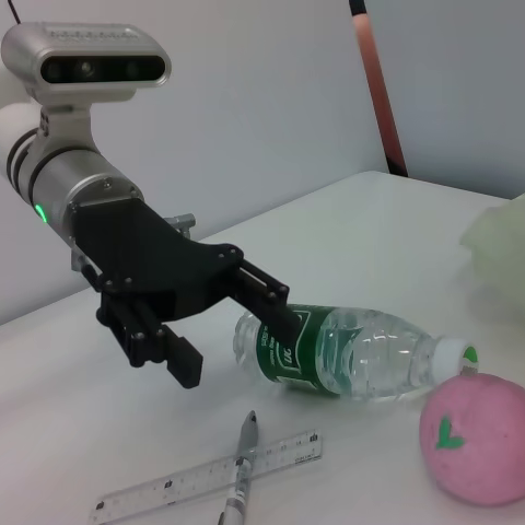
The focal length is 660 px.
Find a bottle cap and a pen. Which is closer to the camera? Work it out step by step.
Bottle cap: pixel (455, 358), depth ≈ 39.3 cm
Pen: pixel (248, 440), depth ≈ 43.4 cm
Compare the depths: 39.3 < 43.4
Closer: bottle cap
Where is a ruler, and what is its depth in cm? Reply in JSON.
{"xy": [207, 478], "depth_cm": 42.1}
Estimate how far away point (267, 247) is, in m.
0.776
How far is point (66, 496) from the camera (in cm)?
45.0
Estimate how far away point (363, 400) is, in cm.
45.0
